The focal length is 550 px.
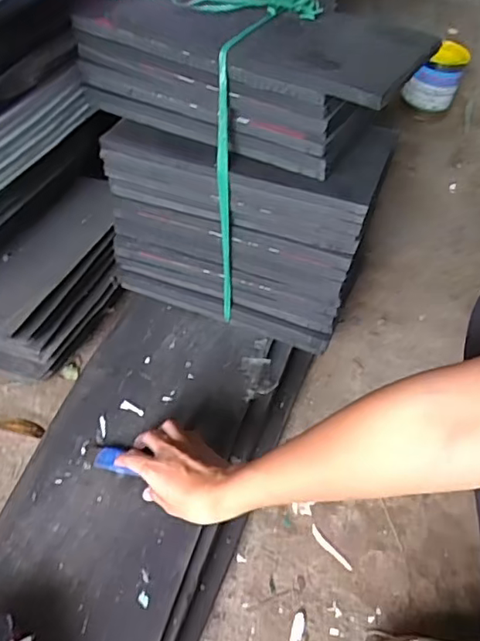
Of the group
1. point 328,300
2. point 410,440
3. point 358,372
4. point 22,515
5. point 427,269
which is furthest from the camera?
point 427,269

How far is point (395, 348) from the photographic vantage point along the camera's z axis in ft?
2.487

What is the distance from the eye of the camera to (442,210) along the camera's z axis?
943mm

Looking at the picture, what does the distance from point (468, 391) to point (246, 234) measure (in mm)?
341

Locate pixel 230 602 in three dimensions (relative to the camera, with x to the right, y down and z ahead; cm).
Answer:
(-0.9, 27.4, 54.9)

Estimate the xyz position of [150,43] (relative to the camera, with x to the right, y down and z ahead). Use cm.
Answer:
(-8.6, -26.6, 52.1)

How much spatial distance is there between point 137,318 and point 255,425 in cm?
21.4

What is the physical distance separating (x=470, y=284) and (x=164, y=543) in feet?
1.945

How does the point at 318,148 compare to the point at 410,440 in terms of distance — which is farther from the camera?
the point at 318,148

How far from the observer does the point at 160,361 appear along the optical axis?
0.671 metres

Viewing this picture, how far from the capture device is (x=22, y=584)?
1.666 feet

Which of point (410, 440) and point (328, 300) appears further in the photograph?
point (328, 300)

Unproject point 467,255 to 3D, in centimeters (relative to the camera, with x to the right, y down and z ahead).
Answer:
(36.9, -10.5, 88.9)

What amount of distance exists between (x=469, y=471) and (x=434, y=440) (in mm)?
25

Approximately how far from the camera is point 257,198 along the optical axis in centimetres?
55.0

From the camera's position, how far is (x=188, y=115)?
0.553 metres

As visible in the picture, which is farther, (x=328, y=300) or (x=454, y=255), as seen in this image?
(x=454, y=255)

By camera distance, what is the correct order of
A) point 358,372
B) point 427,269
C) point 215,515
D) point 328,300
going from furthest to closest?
1. point 427,269
2. point 358,372
3. point 328,300
4. point 215,515

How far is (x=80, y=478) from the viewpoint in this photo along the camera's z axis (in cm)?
57.1

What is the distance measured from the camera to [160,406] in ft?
2.061

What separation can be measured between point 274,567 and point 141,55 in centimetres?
53.1

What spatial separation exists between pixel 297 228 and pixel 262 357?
0.177 meters

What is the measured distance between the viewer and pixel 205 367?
66.1 centimetres
